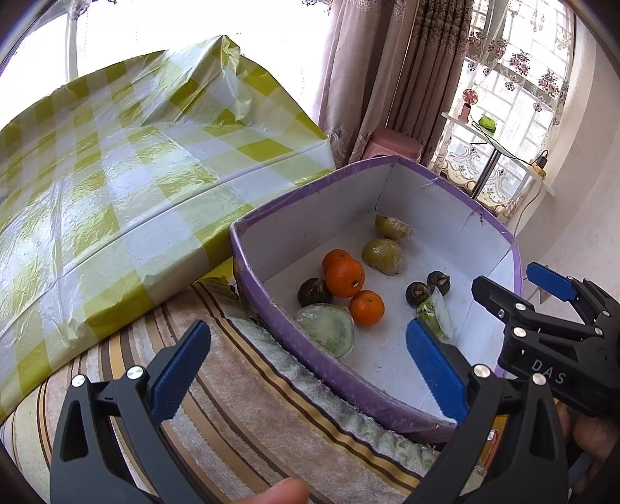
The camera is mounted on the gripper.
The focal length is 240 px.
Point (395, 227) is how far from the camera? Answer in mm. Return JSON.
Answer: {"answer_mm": 329}
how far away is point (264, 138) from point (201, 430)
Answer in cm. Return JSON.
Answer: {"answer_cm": 33.8}
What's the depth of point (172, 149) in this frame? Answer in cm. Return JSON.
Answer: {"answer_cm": 27.0}
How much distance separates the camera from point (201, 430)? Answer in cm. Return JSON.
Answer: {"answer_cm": 8.6}
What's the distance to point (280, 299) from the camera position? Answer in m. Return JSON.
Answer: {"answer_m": 0.273}
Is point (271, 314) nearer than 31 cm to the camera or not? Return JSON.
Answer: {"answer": true}
